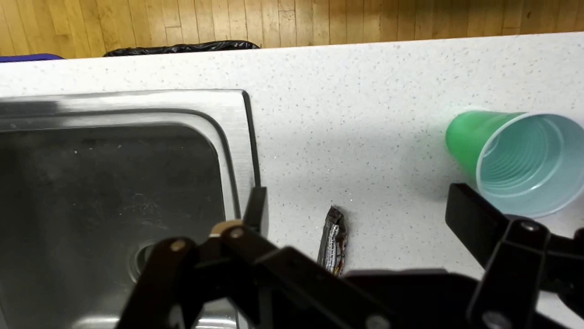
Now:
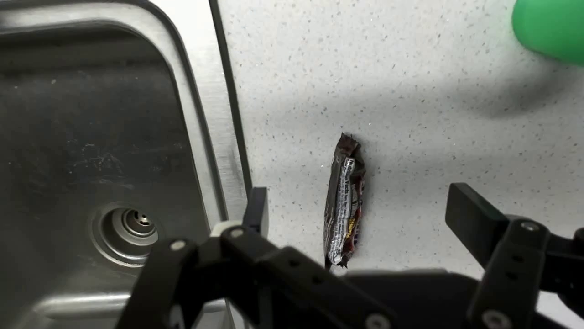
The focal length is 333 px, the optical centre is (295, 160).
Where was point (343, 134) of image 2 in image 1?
[332, 206]
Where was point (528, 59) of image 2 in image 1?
[458, 164]
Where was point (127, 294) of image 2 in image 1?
hidden
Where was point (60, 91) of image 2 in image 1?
[123, 153]
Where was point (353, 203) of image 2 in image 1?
[337, 256]
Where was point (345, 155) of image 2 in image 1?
[332, 222]
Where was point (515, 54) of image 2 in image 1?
[449, 160]
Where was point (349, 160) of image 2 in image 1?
[335, 226]
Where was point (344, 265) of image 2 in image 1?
hidden
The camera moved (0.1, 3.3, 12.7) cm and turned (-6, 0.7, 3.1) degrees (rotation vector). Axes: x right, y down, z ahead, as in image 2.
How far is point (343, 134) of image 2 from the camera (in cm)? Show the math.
Same point in image 1: (332, 206)
Lens distortion: small
Without the rotation = (332, 206) rotated by (6, -0.7, -3.1) degrees = (329, 169)
Shift in y = 169 - 134 = 35 px
Pixels from centre = 169 - 160 = 9 px
Depth = (focal length × move down - pixels from centre × move ahead) / shift = (333 × 3.3 - 9 × 12.7) / 35 = (1098.9 - 114.3) / 35 = 984.6 / 35 = 28.1 cm
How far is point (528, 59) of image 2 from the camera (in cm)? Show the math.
Same point in image 1: (458, 164)
Lens distortion: small
Without the rotation = (458, 164) rotated by (6, -0.7, -3.1) degrees = (453, 120)
Shift in x = 453 - 528 = -75 px
Pixels from centre = 453 - 295 = 158 px
Depth = (focal length × move right - pixels from centre × move ahead) / shift = (333 × 0.1 - 158 × 12.7) / (-75) = (33.3 - 2006.6) / (-75) = -1973.3 / (-75) = 26.3 cm
